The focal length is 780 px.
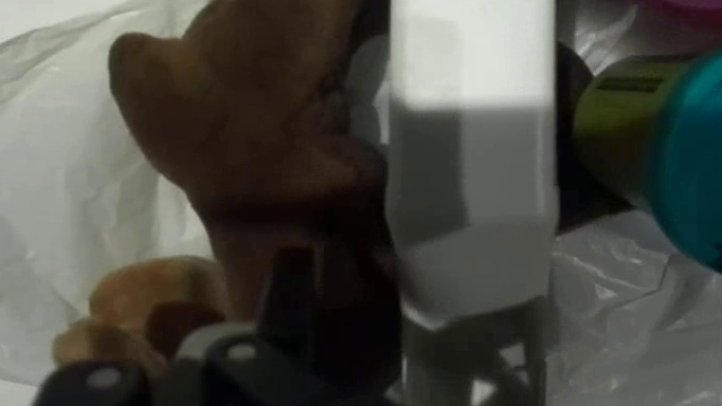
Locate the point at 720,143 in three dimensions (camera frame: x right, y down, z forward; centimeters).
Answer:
(7.0, -1.2, 14.9)

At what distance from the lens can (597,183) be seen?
0.201 metres

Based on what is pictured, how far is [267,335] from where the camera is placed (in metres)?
0.125

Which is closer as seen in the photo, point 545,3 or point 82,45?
point 545,3

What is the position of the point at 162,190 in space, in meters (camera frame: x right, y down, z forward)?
(-0.059, -0.004, 0.231)

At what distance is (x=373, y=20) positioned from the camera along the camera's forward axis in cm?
18.6

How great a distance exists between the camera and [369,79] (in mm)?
217

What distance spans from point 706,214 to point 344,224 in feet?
0.263

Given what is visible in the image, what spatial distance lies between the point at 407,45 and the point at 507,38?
0.019 metres

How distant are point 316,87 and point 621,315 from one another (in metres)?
0.120

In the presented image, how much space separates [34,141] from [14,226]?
0.027m

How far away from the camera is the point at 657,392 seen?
235 millimetres

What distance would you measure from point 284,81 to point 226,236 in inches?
1.57

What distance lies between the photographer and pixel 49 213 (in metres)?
0.241

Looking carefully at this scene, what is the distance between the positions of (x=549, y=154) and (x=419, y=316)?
43 mm

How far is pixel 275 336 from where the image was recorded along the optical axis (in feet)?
0.412

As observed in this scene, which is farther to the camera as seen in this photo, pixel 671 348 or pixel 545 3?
pixel 671 348

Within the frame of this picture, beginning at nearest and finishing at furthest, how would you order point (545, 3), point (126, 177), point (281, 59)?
1. point (545, 3)
2. point (281, 59)
3. point (126, 177)

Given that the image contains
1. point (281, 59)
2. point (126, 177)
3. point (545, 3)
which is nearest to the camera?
point (545, 3)

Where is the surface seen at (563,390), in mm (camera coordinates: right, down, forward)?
(62, 57, 238)

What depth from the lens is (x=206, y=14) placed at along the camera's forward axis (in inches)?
7.37

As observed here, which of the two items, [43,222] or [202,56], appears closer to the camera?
[202,56]

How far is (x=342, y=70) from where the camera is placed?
0.187 metres
